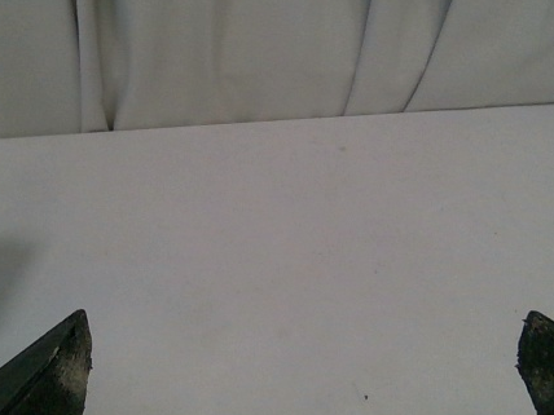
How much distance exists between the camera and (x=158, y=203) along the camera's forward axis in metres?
0.447

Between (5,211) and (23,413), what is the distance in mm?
405

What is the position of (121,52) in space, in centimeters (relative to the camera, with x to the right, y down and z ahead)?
(-16.5, -16.5, 53.7)

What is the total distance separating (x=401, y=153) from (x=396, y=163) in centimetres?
2.7

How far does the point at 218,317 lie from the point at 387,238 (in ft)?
0.524

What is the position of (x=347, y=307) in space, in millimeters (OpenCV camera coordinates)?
(46, 66, 344)

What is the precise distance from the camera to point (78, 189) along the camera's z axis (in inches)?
18.29

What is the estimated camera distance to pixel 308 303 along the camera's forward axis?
0.346m

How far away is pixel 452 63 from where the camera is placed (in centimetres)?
62.7

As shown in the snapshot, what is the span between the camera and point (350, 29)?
0.578 meters

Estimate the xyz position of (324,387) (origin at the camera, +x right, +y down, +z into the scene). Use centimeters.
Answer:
(2.6, 9.9, 28.5)

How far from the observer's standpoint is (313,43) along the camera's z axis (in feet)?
1.897

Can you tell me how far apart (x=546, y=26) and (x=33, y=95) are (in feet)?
1.938

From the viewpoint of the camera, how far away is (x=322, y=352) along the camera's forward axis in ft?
1.011

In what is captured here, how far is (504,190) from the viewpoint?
1.620ft

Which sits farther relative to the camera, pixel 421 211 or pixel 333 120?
pixel 333 120

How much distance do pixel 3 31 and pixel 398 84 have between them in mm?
440

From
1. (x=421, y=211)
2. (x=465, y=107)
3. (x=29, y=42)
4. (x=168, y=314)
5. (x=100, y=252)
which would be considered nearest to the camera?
(x=168, y=314)

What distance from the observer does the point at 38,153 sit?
52.8 centimetres

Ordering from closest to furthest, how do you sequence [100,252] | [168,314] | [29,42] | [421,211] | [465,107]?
1. [168,314]
2. [100,252]
3. [421,211]
4. [29,42]
5. [465,107]

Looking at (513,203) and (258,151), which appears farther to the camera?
(258,151)

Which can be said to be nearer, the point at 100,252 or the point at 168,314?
the point at 168,314

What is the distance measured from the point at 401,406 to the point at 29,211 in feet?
1.095
